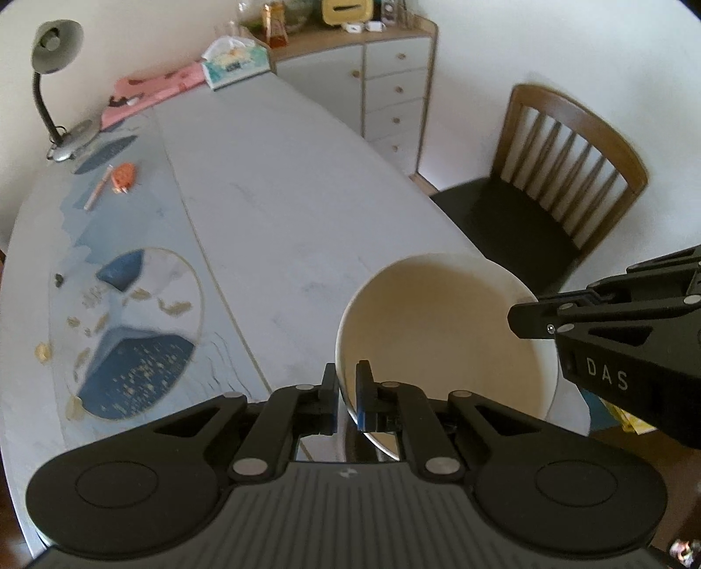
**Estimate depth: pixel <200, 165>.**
51.4 cm.

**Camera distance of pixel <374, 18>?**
86.5 cm.

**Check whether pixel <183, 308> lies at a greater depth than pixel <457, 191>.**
No.

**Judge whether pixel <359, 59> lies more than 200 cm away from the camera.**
No.

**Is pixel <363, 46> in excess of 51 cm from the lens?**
Yes.

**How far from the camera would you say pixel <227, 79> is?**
66.8 cm.

